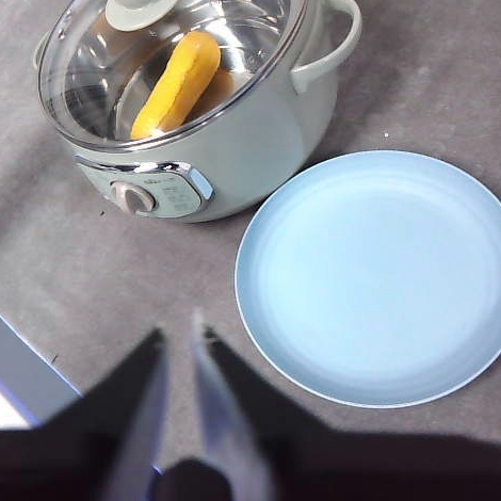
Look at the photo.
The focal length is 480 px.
Q: How far up or down in the gripper frame must the TCP shift to be aligned with the corn at pixel 177,84? Round it.
A: Up by 2 inches
Q: How far in front of the tool tip does the plate at pixel 377,277 sit along the gripper's pointing direction, ignoring sideways offset? Round it.
A: 9 inches
Q: L/R offset to the plate at pixel 377,277 from the tips? Round it.
A: Right by 6 inches
Q: tcp to the corn at pixel 177,84 along the approach axis, how far
Round it.
A: 13 inches
